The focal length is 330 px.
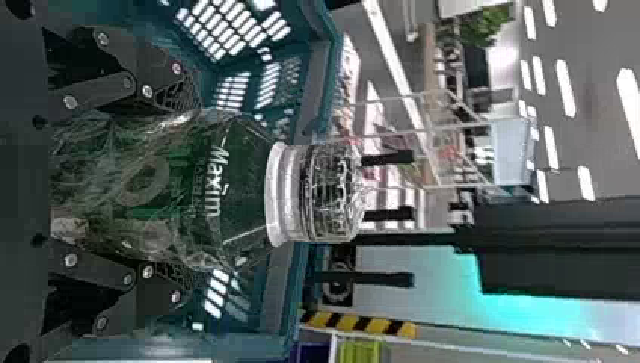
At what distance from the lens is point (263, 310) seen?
34.5cm

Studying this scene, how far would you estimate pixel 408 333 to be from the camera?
1806mm

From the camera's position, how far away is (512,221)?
1178 millimetres

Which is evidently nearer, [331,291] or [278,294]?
[278,294]

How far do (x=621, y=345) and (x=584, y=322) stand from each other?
138 mm

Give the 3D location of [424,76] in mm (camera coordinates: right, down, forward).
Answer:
(1830, -1897, 5987)

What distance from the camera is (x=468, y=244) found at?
1.159 metres

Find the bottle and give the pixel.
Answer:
(181, 185)

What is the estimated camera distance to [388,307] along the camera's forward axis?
6.400 ft

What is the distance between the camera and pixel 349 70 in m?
3.372

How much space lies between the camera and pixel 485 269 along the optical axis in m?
1.178

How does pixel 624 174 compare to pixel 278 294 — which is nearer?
pixel 278 294

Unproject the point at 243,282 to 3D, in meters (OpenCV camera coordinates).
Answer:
(-0.092, 0.115, 0.369)

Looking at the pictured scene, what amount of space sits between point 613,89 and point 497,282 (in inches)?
181.92

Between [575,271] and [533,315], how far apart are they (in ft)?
2.401

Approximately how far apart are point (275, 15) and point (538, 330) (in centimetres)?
188.1

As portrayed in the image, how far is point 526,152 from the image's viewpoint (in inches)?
68.82

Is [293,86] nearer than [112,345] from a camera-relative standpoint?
No
